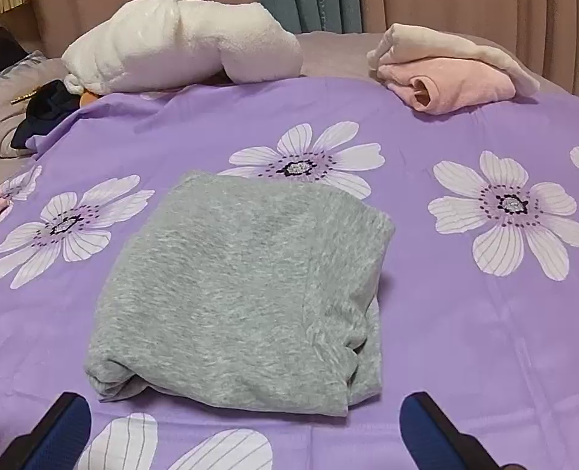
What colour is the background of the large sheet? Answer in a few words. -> Light purple
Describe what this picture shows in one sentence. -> A folded grey piece of cloth lies on a purple floral sheet between two dark gripper tips, with a fluffy white bundle and other folded fabrics behind it.
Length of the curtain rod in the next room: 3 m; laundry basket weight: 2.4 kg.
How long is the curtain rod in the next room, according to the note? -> The curtain rod in the next room is 3 m long.
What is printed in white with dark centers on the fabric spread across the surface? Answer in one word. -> Flowers
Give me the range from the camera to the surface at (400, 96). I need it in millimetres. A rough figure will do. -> 586
